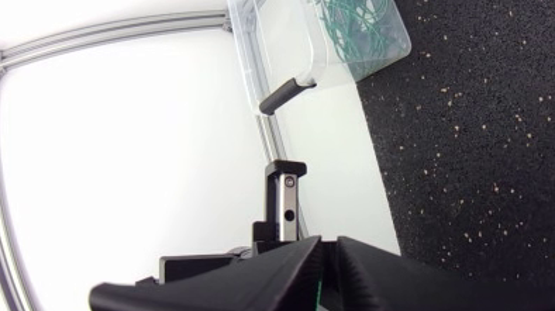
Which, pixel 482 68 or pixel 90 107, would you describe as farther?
pixel 90 107

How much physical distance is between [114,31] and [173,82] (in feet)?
0.700

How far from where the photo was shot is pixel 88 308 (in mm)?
618

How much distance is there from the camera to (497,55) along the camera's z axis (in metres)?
0.274

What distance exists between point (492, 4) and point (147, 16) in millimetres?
765

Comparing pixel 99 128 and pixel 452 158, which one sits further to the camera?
pixel 99 128

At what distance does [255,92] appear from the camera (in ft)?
1.473

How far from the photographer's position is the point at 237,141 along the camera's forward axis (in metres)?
0.830

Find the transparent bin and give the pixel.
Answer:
[257,10]

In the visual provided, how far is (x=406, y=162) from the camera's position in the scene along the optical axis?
44.0cm

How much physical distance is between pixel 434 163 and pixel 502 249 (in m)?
0.149

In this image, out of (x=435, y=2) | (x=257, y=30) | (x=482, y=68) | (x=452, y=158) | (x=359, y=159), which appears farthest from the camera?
(x=359, y=159)

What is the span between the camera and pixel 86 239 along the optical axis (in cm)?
64.7

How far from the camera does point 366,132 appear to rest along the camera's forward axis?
1.707 feet

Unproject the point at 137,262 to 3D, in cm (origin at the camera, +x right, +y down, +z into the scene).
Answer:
(-34.5, 25.0, 68.8)

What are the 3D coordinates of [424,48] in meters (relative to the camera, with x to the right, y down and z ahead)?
(0.185, -0.140, 0.365)

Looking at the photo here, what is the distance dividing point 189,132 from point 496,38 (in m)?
0.689

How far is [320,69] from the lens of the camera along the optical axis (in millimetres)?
299
